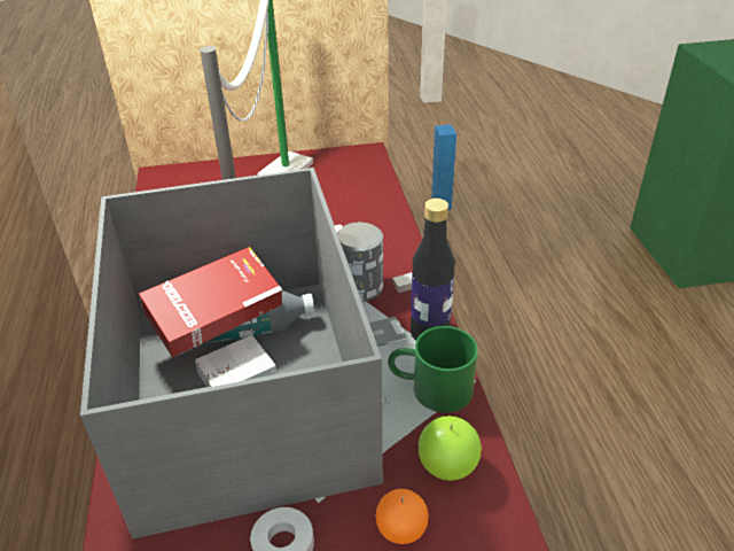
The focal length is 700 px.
Question: Okay, the box at (235,363) versus the point at (44,202): which one's closer to the camera?
Answer: box at (235,363)

Question: Okay, the point at (73,488) versus the point at (272,347): which one's closer to the camera?
Answer: point at (272,347)

Question: Judge whether the bottle at (432,272) lies more than 1.6 meters away from the camera. (Y/N)
Answer: N

